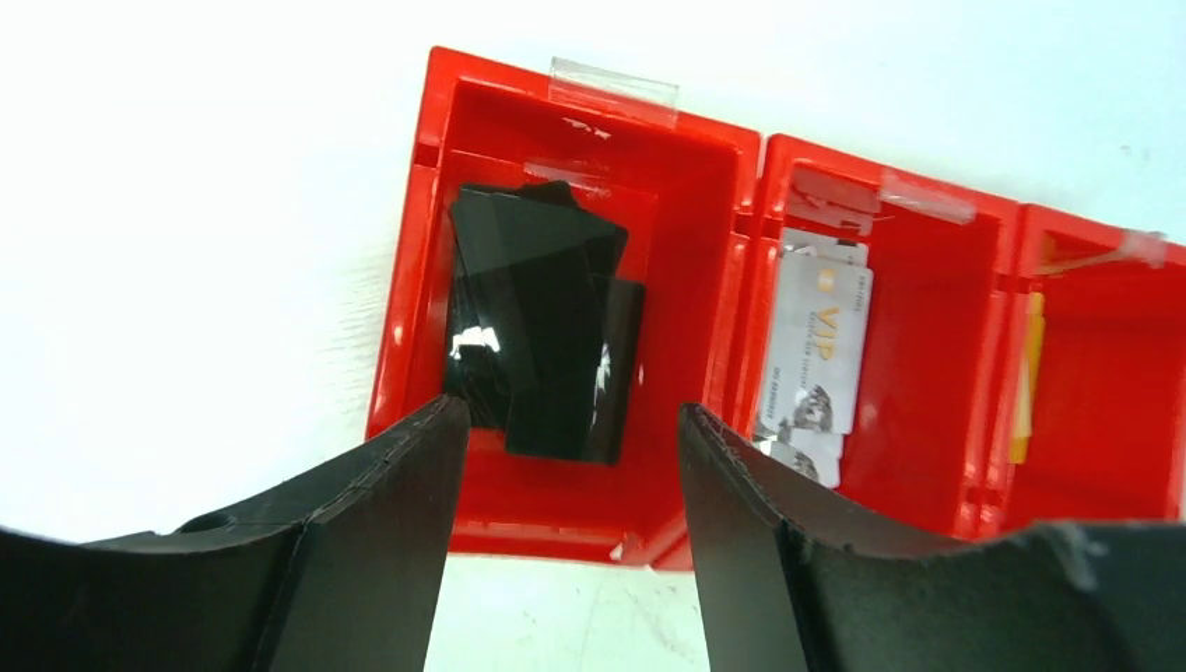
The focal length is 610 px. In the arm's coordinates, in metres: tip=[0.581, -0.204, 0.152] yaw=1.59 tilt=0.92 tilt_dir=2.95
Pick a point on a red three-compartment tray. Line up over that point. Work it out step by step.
Red three-compartment tray: pixel (660, 168)
Going straight down, the gripper lands at: (506, 383)
Error right in the picture: about 0.058 m
Error up in the picture: about 0.090 m
Picture right, in the arm's axes = (cos(yaw), sin(yaw)) = (cos(1.59), sin(1.59)) = (-0.019, 1.000)
Picture up, in the arm's axes = (-sin(yaw), cos(yaw)) = (-1.000, -0.019)
Move = error right * picture right + error up * picture up = 0.058 * (-0.019, 1.000) + 0.090 * (-1.000, -0.019) = (-0.091, 0.056) m
Goal = tip + move = (0.581, -0.204) + (-0.091, 0.056) = (0.490, -0.148) m
Distance to move = sqrt((-0.091)^2 + 0.056^2) = 0.107 m
Lined up before the move (within 0.02 m)? 0.107 >= 0.02, so no
